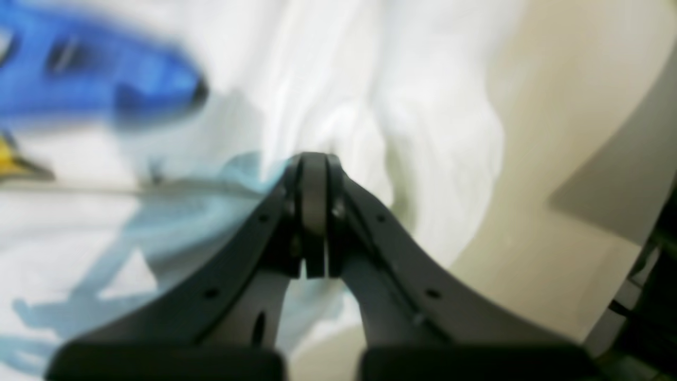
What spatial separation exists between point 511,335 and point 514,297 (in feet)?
0.67

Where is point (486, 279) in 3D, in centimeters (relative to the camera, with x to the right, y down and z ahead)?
(10.6, 6.3, 20.6)

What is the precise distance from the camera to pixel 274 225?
8.2cm

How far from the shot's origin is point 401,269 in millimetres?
65

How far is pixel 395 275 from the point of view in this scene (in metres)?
0.06

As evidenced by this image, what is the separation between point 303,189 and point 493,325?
6.4 cm

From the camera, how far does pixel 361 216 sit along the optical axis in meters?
0.09

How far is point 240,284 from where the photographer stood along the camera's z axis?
62 mm

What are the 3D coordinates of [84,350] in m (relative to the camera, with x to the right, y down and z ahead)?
(-0.034, 0.021, 0.038)

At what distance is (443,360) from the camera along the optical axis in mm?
38

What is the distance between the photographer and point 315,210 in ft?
0.31

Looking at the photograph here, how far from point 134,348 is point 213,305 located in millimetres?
18

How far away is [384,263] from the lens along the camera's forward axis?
69mm

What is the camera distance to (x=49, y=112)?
4.43 inches

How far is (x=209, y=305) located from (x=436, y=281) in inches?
1.84

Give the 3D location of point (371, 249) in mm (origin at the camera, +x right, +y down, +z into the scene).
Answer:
(8, 15, 76)
